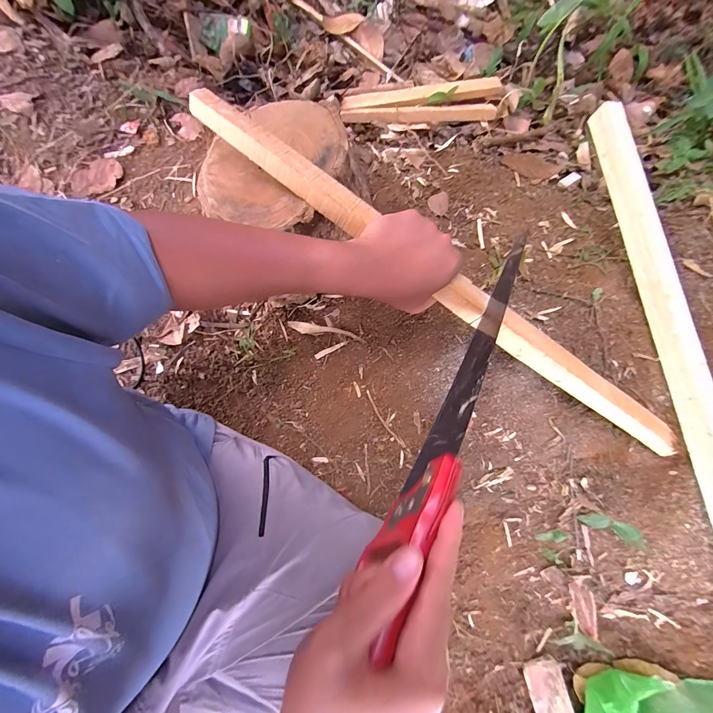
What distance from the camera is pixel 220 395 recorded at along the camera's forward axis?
58.0 cm

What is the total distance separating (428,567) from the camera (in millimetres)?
220

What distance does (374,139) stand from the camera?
734mm

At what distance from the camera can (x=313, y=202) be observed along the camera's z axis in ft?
1.278

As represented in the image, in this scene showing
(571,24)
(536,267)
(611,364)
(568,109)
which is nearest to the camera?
(611,364)

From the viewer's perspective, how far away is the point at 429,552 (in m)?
0.225

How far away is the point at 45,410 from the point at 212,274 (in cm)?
19.5

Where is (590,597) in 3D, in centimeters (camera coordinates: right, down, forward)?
(34.0, 35.1, 49.2)

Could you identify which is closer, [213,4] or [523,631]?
[523,631]

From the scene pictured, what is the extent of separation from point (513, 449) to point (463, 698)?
444 millimetres

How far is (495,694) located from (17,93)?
54.39 inches

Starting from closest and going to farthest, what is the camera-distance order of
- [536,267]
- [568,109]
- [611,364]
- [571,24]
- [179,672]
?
[179,672] → [611,364] → [536,267] → [568,109] → [571,24]

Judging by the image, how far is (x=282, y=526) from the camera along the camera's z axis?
395 millimetres

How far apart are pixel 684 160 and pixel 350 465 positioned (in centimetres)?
76.7

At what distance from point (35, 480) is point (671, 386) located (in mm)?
635

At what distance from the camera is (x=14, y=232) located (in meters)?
0.201

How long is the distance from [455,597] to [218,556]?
1.291ft

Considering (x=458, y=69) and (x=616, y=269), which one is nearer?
(x=616, y=269)

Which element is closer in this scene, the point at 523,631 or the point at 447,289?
the point at 447,289

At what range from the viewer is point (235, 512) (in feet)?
1.347

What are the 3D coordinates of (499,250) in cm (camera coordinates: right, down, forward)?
(22.3, -16.4, 52.5)

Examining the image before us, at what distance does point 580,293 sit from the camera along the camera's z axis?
1.620 ft

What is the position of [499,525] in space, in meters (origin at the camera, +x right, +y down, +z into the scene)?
(0.206, 0.244, 0.488)
